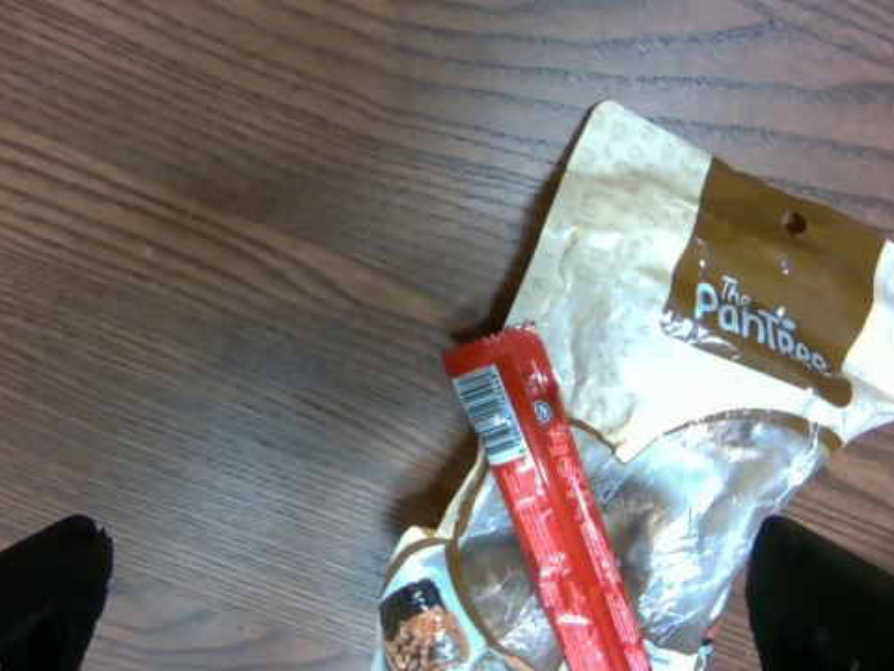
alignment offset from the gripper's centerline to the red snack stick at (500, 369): 2.8 cm to the right and 2.6 cm down.
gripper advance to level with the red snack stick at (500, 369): 10.5 cm.
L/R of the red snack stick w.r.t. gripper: Right.
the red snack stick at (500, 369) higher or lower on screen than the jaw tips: Higher.
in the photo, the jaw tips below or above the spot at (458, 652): Above.
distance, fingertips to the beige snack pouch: 15.0 cm.
